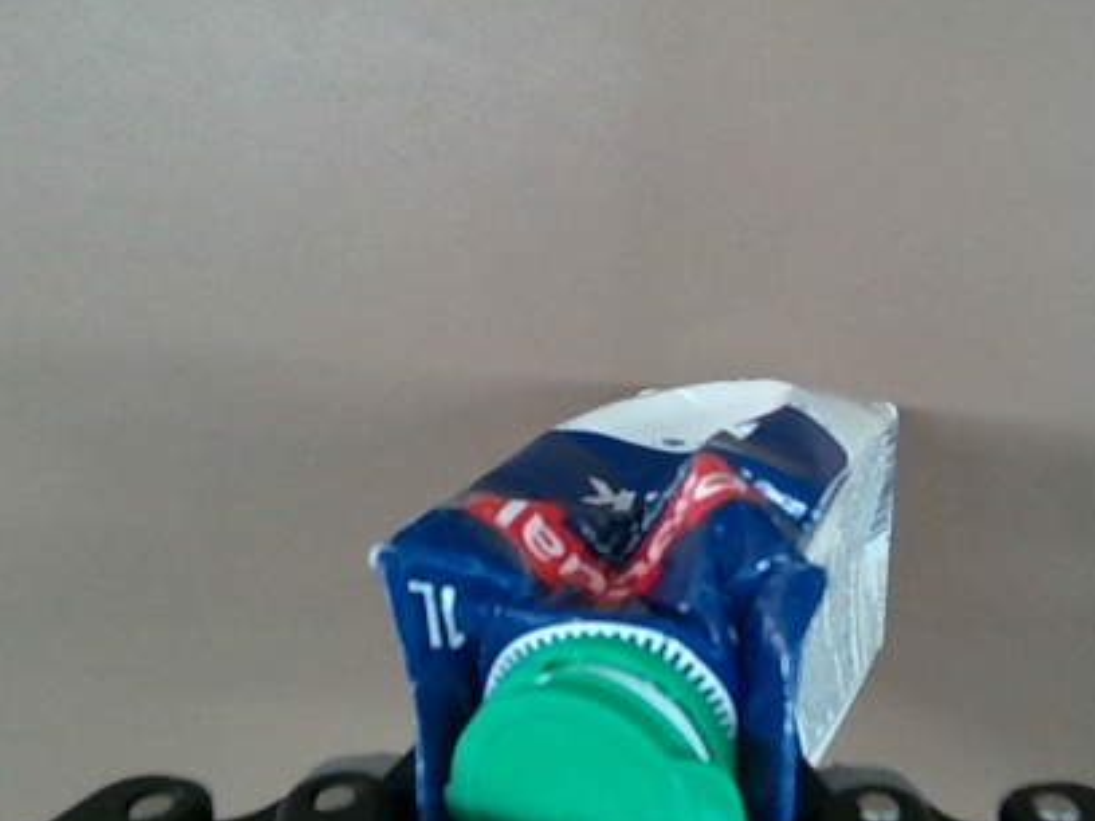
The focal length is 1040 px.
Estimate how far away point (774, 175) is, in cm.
32.2
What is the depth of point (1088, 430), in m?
0.32
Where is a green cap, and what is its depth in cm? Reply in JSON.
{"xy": [591, 792], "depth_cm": 11.1}
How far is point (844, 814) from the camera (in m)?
0.11
